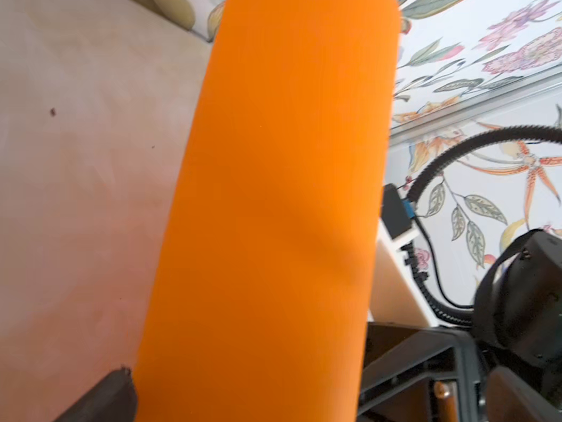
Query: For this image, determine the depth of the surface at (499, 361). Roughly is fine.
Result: approximately 0.21 meters
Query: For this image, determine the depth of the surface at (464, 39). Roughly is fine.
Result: approximately 0.41 meters
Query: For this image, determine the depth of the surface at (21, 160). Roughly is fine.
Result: approximately 0.16 meters
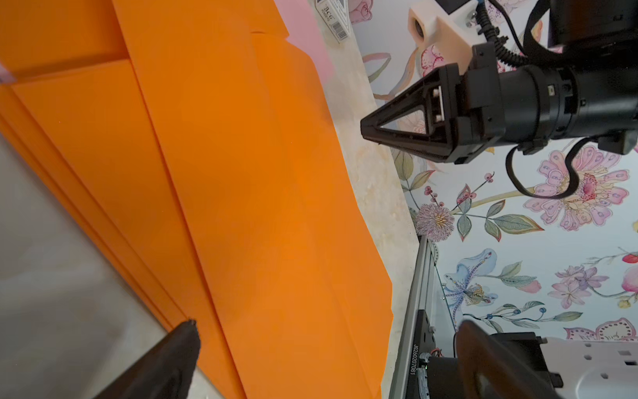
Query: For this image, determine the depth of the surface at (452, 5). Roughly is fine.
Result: approximately 0.21 meters
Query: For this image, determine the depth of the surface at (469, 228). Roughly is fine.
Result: approximately 0.57 meters
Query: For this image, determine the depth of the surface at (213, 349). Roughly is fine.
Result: approximately 0.13 meters
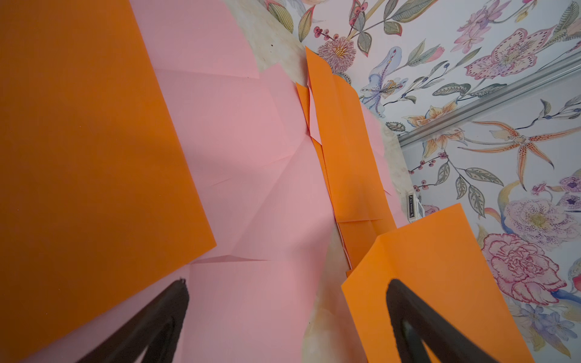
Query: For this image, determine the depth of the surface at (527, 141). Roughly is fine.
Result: approximately 0.55 meters
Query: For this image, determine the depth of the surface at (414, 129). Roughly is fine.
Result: approximately 0.73 meters
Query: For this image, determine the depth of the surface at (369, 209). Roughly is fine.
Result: approximately 0.36 meters
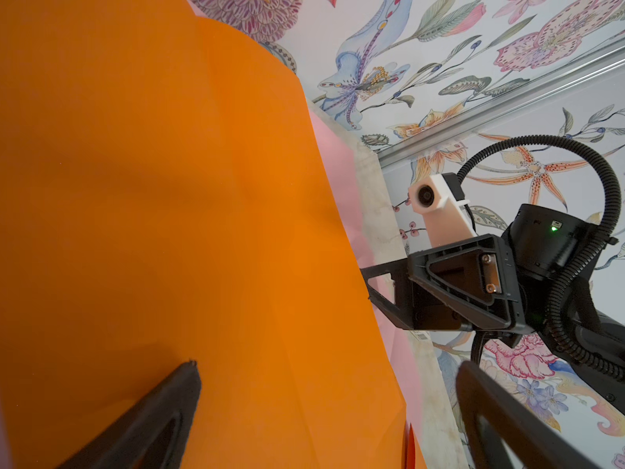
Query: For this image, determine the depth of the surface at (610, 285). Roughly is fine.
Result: approximately 0.44 meters
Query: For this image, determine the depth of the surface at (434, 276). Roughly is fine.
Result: approximately 0.17 meters
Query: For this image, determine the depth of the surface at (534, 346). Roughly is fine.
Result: approximately 0.50 meters
